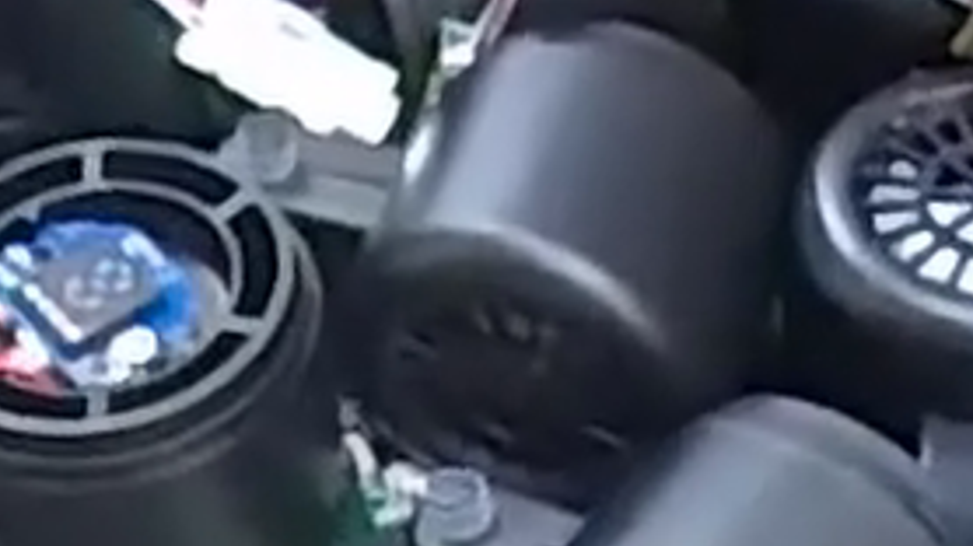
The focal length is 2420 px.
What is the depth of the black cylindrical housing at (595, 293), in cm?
35.7
